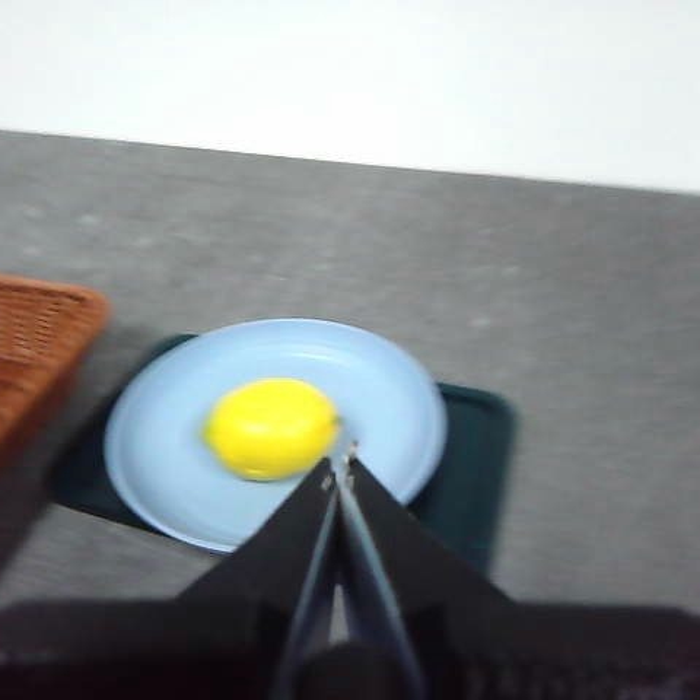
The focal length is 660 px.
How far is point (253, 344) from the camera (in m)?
0.47
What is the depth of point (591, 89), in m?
0.67
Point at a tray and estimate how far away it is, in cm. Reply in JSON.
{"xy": [458, 503], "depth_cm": 38.3}
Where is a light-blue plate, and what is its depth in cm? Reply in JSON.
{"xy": [162, 470], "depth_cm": 39.2}
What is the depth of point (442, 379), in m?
0.48
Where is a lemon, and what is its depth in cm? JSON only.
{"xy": [273, 426], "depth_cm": 36.0}
